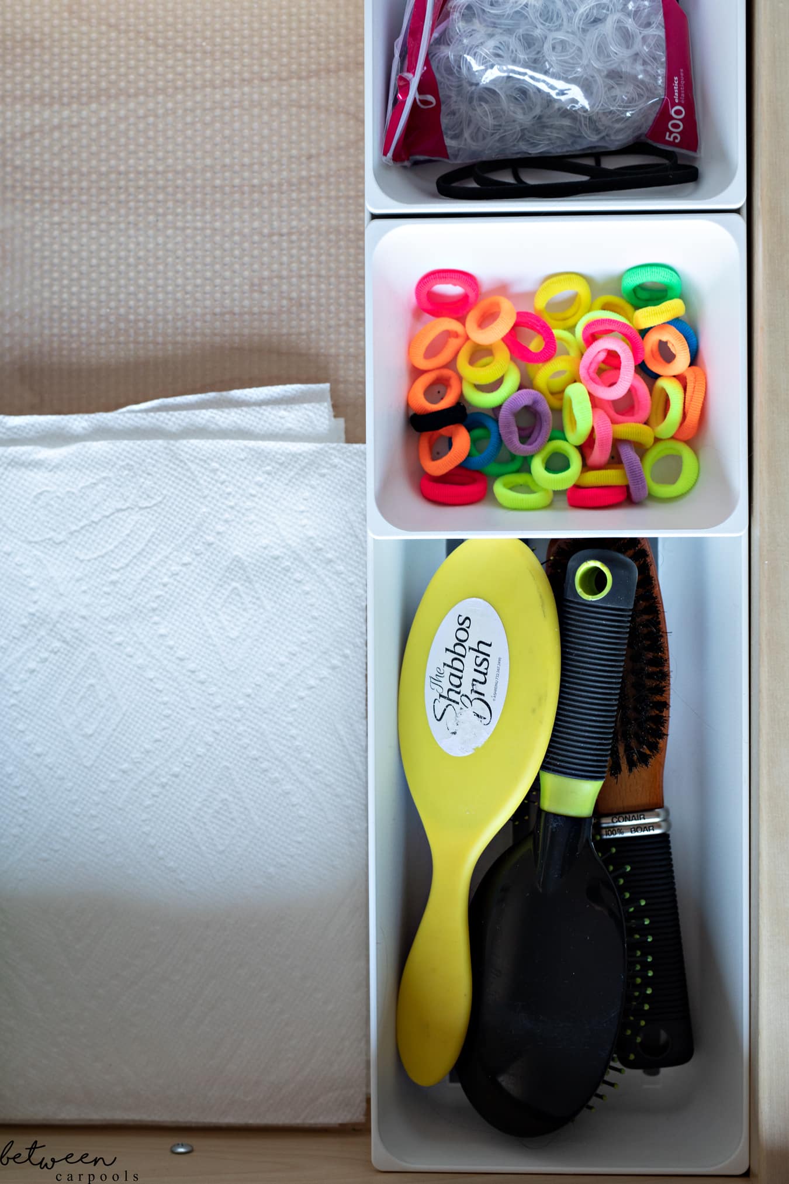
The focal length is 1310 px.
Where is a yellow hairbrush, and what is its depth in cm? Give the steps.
Pixel: (469, 762)
Opposite edges: (421, 1083), (502, 539)
Span in pixels = √((502 − 421)² + (1083 − 539)²) = 550 px
True span ≈ 22.6 cm
Distance = focal length × true span / span in pixels = 1310 × 22.6 / 550 = 53.8 cm
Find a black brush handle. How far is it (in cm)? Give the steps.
Pixel: (651, 955)
Opposite edges: (642, 836), (660, 1068)
Span in pixels = √((660 − 642)² + (1068 − 836)²) = 233 px
True span ≈ 9.7 cm
Distance = focal length × true span / span in pixels = 1310 × 9.7 / 233 = 54.5 cm
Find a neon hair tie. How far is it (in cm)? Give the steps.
Pixel: (692, 401)
Opposite edges: (686, 439), (697, 366)
Span in pixels = √((697 − 686)² + (439 − 366)²) = 74 px
True span ≈ 3.0 cm
Distance = focal length × true span / span in pixels = 1310 × 3.0 / 74 = 53.1 cm
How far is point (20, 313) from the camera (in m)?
0.619
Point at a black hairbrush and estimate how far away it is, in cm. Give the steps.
Pixel: (556, 894)
Opposite edges: (523, 1135), (604, 553)
Span in pixels = √((604 − 523)² + (1135 − 553)²) = 588 px
True span ≈ 23.6 cm
Distance = focal length × true span / span in pixels = 1310 × 23.6 / 588 = 52.6 cm
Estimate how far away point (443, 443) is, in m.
0.559
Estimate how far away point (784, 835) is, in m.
0.492
